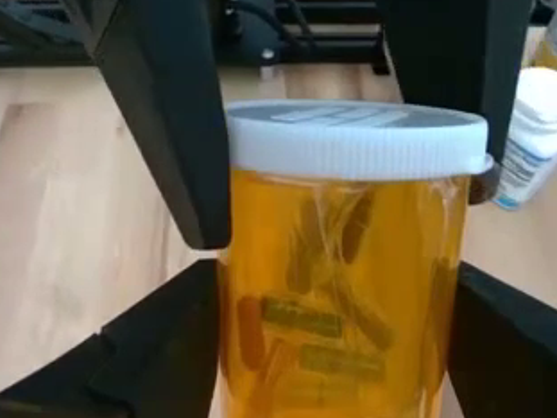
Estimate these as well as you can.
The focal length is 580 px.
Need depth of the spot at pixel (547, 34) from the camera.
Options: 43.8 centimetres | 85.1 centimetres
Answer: 43.8 centimetres
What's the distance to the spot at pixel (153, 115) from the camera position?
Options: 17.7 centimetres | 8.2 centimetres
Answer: 8.2 centimetres
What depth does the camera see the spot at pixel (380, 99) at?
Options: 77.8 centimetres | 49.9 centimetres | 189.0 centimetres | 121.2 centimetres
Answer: 49.9 centimetres
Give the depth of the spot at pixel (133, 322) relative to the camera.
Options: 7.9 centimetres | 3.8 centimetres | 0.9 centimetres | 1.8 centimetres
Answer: 7.9 centimetres
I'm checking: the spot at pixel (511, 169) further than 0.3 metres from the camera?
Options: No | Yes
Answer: Yes
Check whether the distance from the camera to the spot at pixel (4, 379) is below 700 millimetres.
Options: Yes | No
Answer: Yes
